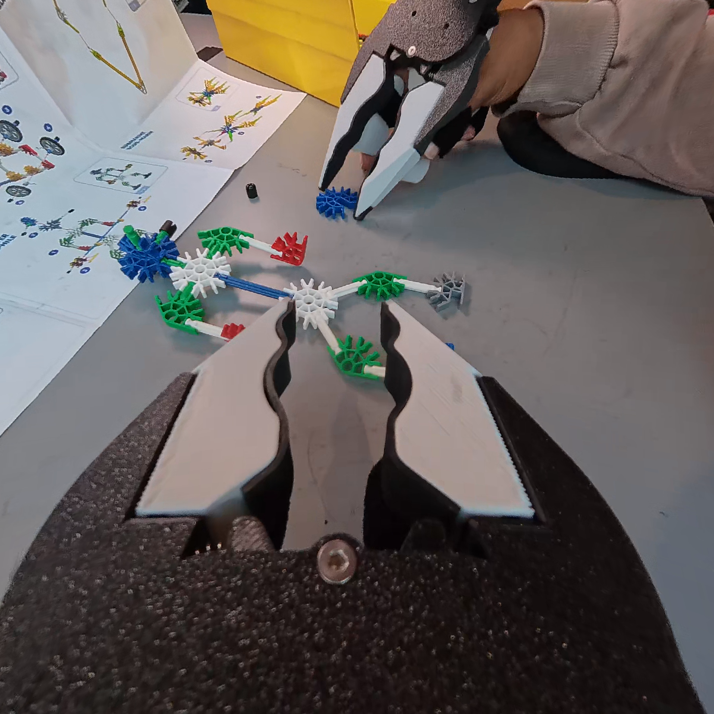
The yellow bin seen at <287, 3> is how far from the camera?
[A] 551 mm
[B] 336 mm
[B] 336 mm

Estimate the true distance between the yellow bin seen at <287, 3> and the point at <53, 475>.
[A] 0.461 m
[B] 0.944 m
[A] 0.461 m

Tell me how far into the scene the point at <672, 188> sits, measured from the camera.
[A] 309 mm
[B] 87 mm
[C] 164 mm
[A] 309 mm

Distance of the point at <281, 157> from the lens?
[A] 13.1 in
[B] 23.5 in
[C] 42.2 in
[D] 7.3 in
[A] 13.1 in

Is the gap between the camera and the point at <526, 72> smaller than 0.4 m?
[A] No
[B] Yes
[B] Yes

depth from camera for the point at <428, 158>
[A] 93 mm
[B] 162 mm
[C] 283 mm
[C] 283 mm

